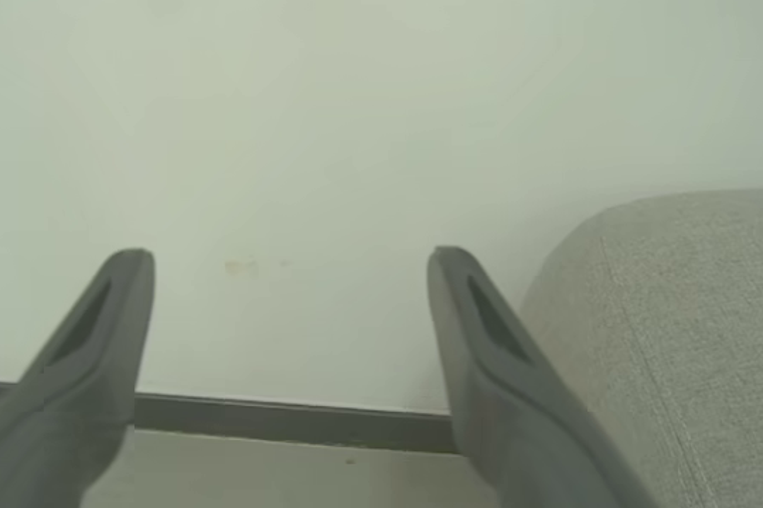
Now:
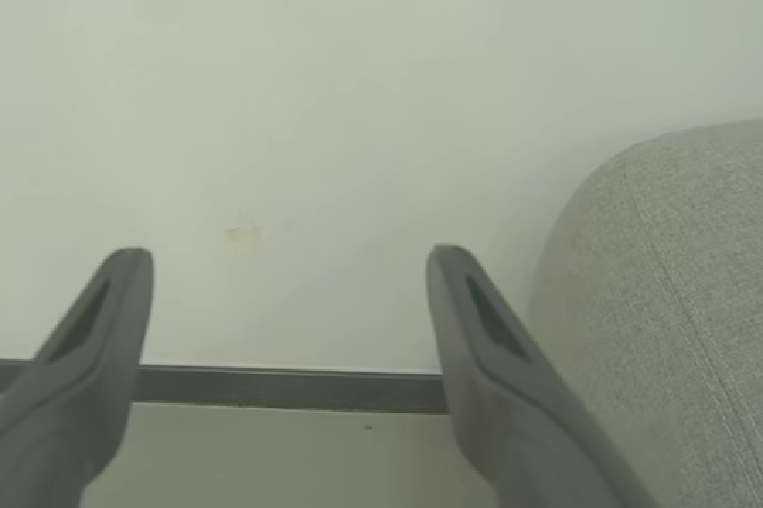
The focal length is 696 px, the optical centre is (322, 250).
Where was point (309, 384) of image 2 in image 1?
[295, 416]
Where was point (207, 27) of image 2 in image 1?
[216, 78]
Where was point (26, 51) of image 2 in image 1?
[41, 90]
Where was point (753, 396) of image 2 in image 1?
[706, 454]
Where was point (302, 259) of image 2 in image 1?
[294, 297]
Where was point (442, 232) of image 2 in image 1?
hidden
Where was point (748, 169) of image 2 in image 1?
[712, 240]
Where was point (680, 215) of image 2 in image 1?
[649, 281]
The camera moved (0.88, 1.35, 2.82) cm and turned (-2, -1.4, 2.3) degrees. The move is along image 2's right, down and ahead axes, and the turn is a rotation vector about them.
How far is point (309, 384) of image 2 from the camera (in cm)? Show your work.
Same point in image 1: (295, 416)
Lens distortion: small
Without the rotation = (295, 416) rotated by (2, 1.4, -2.3) degrees = (318, 391)
Disparity in x = 318 - 309 = 9 px, too small to triangulate
Estimated depth ≈ 68.6 cm
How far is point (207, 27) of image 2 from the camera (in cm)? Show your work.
Same point in image 1: (216, 78)
Lens distortion: small
Without the rotation = (216, 78) rotated by (2, 1.4, -2.3) degrees = (225, 57)
Disparity in y = 57 - 27 = 30 px
Pixels from centre = 57 - 250 = -193 px
Depth = (focal length × move down - pixels from centre × move ahead) / disparity = (696 × 1.35 - (-193) × 2.82) / 30 = (939.6 - (-544.26)) / 30 = 1483.86 / 30 = 49.5 cm
